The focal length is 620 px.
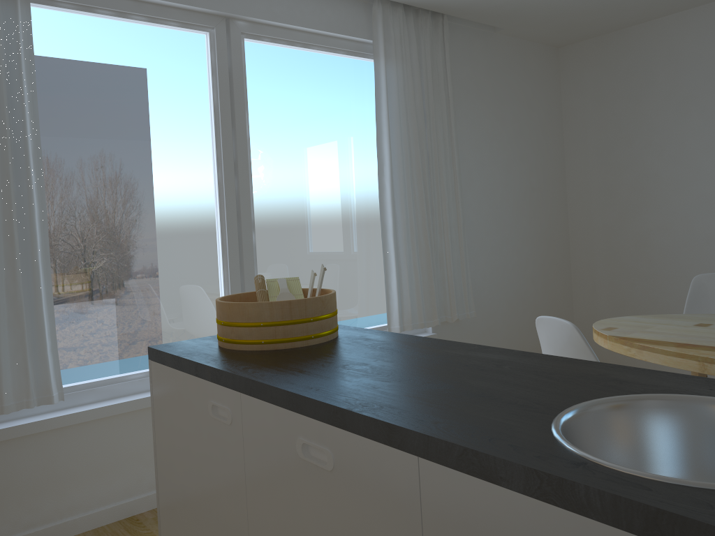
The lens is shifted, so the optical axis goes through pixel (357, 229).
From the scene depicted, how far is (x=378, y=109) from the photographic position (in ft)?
12.8

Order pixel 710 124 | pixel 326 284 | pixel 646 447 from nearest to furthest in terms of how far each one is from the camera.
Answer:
pixel 646 447 → pixel 326 284 → pixel 710 124

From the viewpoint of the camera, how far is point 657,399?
1.10 metres

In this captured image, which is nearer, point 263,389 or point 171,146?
point 263,389

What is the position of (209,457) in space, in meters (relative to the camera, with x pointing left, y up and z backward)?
(0.39, -0.60, -1.62)

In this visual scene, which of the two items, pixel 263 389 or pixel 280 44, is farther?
pixel 280 44

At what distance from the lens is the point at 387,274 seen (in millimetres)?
3878

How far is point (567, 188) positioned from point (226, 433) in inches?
171

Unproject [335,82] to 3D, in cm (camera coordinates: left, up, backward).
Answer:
(14, 91, -384)

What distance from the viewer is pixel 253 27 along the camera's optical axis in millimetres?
3453

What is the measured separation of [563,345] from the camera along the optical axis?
2326 mm

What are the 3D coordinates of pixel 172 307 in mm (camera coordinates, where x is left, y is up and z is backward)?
(942, -398, -3139)

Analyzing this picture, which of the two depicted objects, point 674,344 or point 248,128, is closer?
point 674,344

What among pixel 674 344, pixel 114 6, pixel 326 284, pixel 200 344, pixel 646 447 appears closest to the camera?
pixel 646 447

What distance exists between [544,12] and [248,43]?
2.14 meters

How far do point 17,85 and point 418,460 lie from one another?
7.93ft

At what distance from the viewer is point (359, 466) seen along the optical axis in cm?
112

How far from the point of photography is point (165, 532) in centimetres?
189

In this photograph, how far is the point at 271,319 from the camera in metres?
1.76

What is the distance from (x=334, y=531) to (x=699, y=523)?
72 cm

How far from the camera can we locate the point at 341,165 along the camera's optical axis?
3851 millimetres

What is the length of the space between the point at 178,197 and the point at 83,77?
0.72 meters

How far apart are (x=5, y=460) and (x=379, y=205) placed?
235 centimetres
